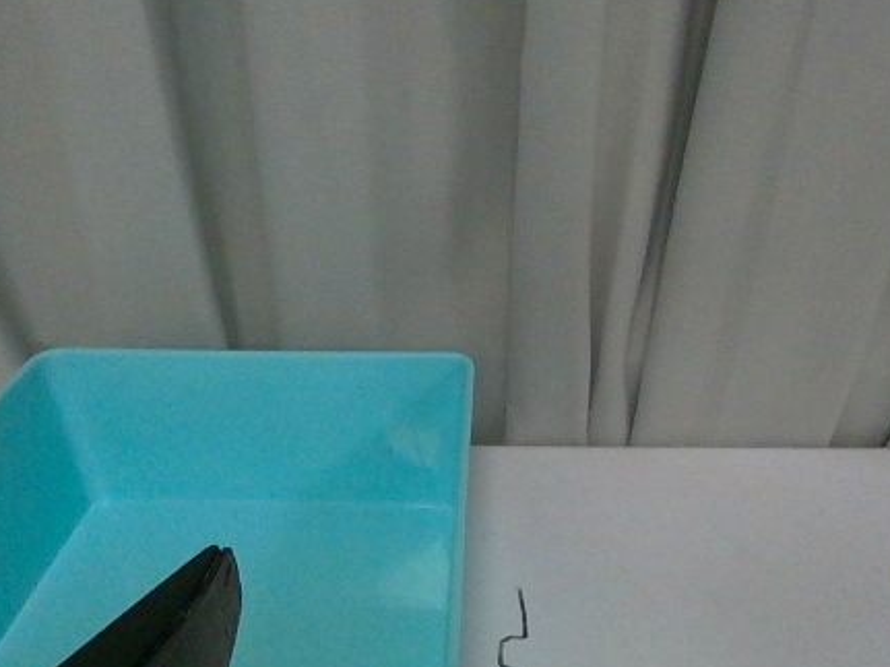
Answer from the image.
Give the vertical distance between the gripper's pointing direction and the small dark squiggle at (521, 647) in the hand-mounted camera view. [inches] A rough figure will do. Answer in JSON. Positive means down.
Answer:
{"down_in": 10}
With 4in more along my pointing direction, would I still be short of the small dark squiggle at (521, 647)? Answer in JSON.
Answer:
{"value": true}
